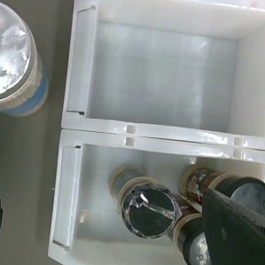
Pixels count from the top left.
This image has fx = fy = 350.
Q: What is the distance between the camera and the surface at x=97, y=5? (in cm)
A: around 30.4 cm
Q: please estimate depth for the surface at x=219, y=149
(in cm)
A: around 28.8 cm
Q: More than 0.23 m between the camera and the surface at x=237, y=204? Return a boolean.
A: false
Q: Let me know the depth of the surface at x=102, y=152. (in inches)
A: around 13.7 in
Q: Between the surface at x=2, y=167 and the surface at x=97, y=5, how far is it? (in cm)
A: around 17.6 cm
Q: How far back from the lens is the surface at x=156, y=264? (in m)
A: around 0.300 m
